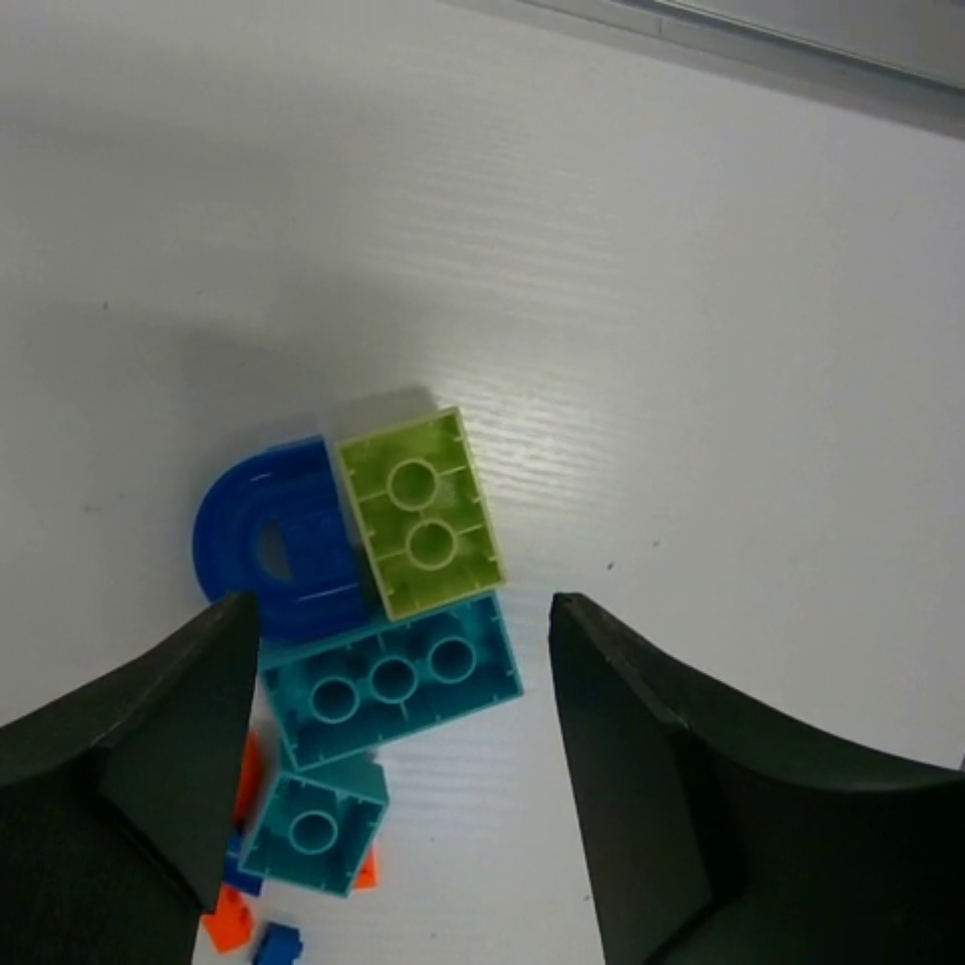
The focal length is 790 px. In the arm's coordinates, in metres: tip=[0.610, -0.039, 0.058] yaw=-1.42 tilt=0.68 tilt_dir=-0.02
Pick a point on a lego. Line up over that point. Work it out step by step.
Lego: at (354, 692)
Spot straight below the gripper: (377, 543)
Gap right in the picture ≈ -0.006 m
Gap up in the picture ≈ -0.039 m
Picture right, in the arm's axes = (cos(yaw), sin(yaw)) = (cos(-1.42), sin(-1.42)) = (0.150, -0.989)
Picture up, in the arm's axes = (-sin(yaw), cos(yaw)) = (0.989, 0.150)
Move = gap right × picture right + gap up × picture up = -0.006 × (0.150, -0.989) + (-0.039) × (0.989, 0.150) = (-0.039, 0.000) m
Target = tip + move = (0.610, -0.039) + (-0.039, 0.000) = (0.571, -0.039) m
Length of the move = √((-0.039)² + 0.000²) = 0.039 m
Lined up before the move (within 0.02 m)? 0.039 ≥ 0.02, so no
